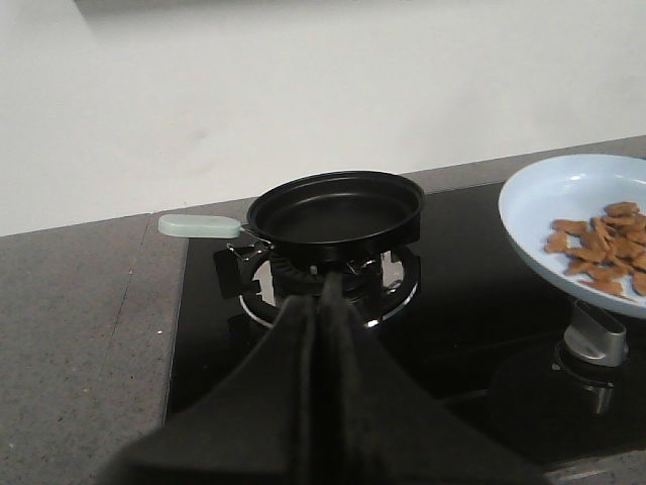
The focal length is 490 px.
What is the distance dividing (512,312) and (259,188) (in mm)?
420

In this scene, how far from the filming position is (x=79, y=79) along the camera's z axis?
624mm

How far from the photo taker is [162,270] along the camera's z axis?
22.14 inches

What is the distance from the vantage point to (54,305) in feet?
1.695

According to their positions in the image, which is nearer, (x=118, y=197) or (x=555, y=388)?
(x=555, y=388)

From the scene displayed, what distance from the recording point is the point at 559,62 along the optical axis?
2.423ft

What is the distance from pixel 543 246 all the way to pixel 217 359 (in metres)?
0.273

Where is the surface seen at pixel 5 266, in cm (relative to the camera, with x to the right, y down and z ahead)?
(-38.7, 5.6, 60.7)

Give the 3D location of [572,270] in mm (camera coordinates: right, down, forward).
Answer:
(172, 35, 345)

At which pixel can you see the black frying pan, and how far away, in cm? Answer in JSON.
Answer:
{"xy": [335, 206], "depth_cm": 51.8}

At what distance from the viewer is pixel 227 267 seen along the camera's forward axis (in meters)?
0.450

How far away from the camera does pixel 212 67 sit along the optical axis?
649 millimetres

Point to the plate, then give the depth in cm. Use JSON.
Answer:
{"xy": [535, 202], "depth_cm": 39.6}

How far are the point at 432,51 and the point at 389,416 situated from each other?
695mm

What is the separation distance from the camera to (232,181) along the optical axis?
72.2cm

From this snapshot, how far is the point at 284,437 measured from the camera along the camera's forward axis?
0.061m

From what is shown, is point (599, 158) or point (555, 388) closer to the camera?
point (555, 388)

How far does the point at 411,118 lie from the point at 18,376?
1.874 ft

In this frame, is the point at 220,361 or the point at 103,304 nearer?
the point at 220,361
